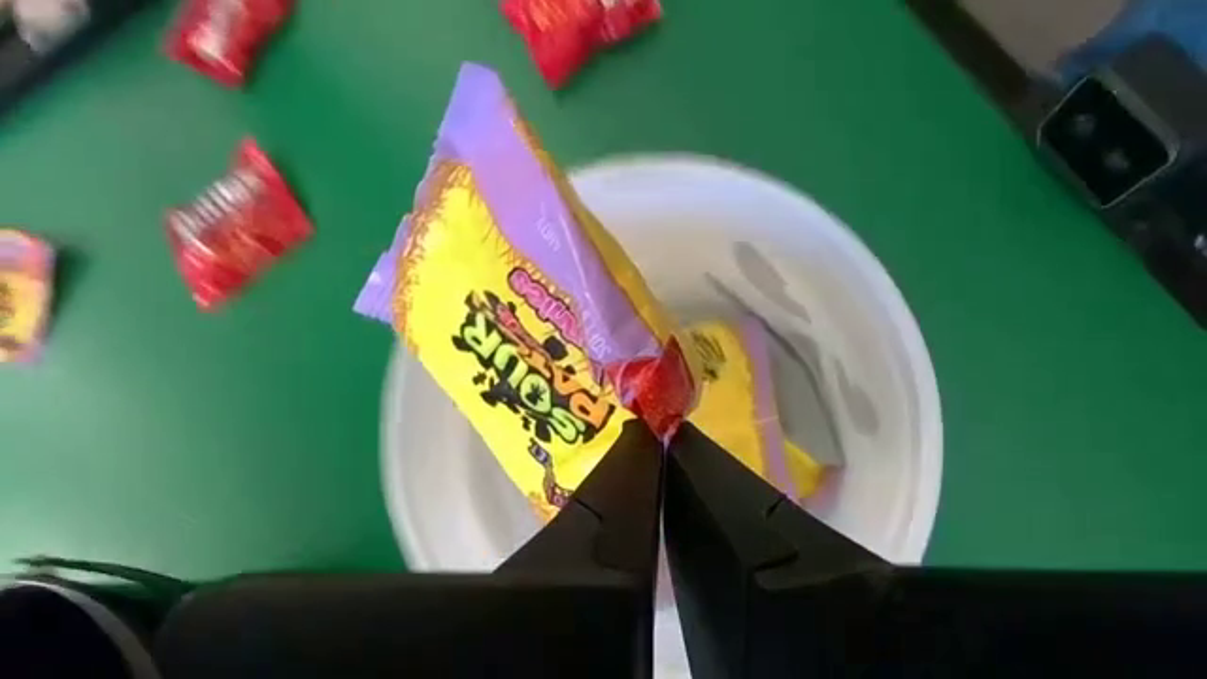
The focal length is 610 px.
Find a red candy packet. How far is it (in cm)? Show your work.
Position in the image: (246, 223)
Edge pixels: (178, 264), (284, 182)
Size in the image = sqrt((284 - 178)^2 + (264 - 182)^2) = 134 px
Physical size ≈ 8.1 cm
Distance = focal length * physical size / size in the image = 610 * 8.1 / 134 = 36.9 cm
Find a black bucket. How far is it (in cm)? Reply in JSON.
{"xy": [57, 638], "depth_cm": 22.8}
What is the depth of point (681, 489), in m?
0.084
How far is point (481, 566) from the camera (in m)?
0.189
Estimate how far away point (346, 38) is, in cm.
36.4
